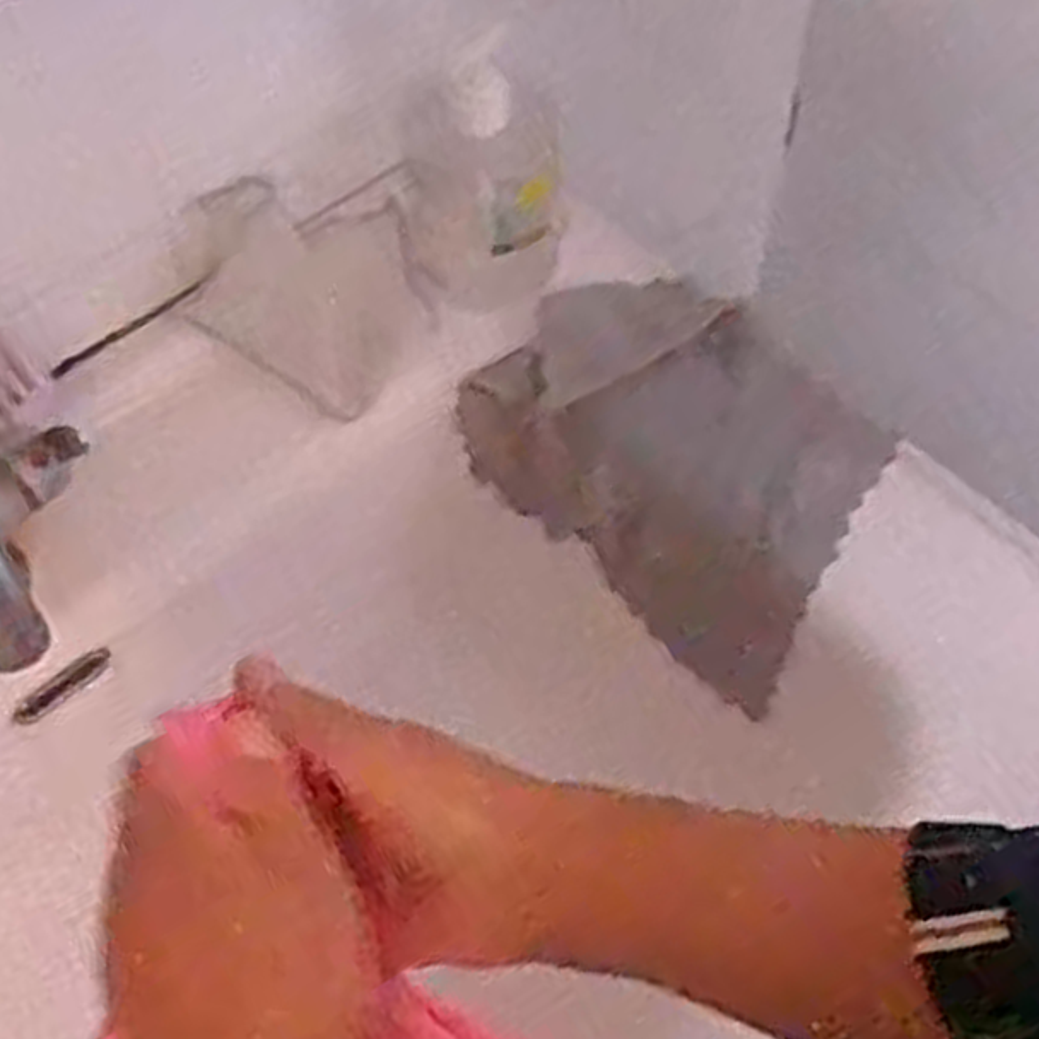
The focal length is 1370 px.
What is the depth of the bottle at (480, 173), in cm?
73.3
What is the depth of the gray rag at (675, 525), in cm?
73.3
